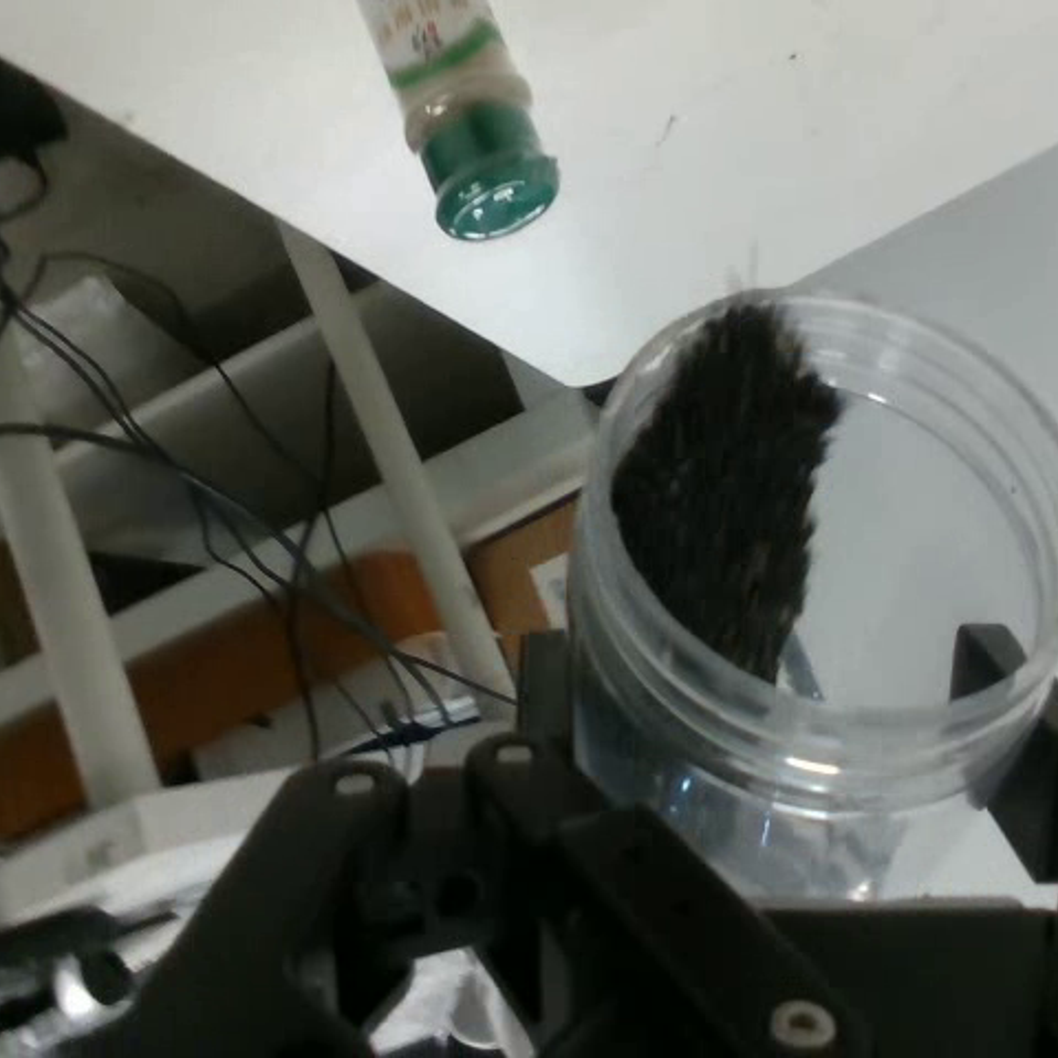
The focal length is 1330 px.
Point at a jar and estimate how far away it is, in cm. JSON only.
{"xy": [463, 98], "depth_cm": 36.6}
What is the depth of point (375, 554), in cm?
127.9
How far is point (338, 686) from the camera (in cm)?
129.4
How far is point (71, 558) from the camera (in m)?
0.805
